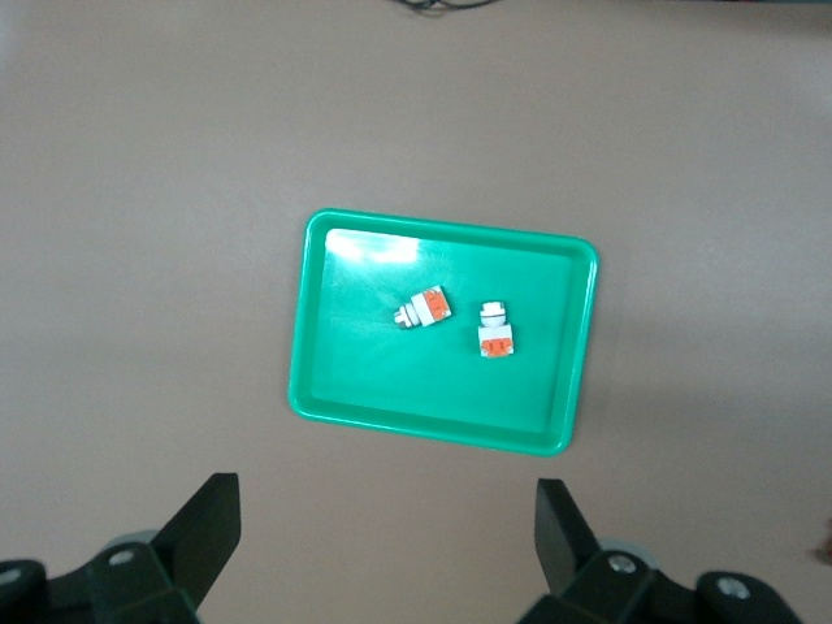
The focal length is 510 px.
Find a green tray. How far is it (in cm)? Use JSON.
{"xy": [368, 373], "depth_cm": 62.0}
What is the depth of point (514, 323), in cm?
59.7
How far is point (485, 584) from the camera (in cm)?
62.7
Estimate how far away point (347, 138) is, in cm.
59.8
